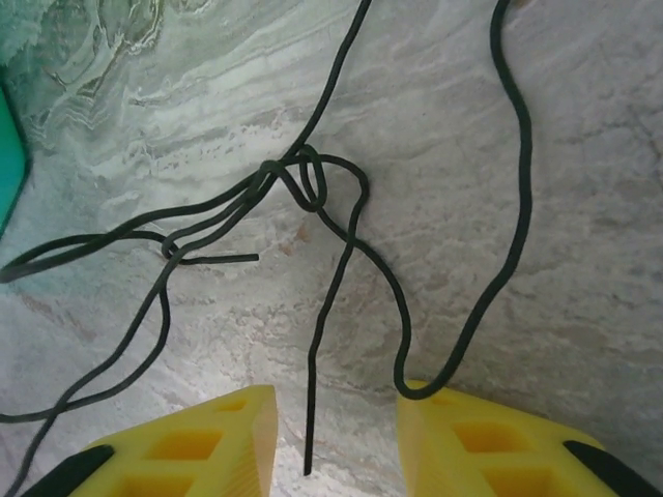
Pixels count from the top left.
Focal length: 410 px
### The point at 598,447 vs the point at 81,159: is the first one nearer the camera?
yep

### Estimate the real-world distance between the point at 163,367 and the point at 573,48. I need it in centimeters.
16.3 centimeters

### How far is the point at 193,107 to the point at 261,455? I need it in centimeters.
10.0 centimeters

### Depth order question: does the point at 573,48 come after the point at 172,299 going away from the camera?
nope

### camera to the point at 261,455 distance pls
I need it in centimeters.
7.8 centimeters

### Say the depth of the point at 193,107. I need it in centimeters.
12.4 centimeters

### does the point at 163,367 exceed 32 centimeters in distance from the camera
nope

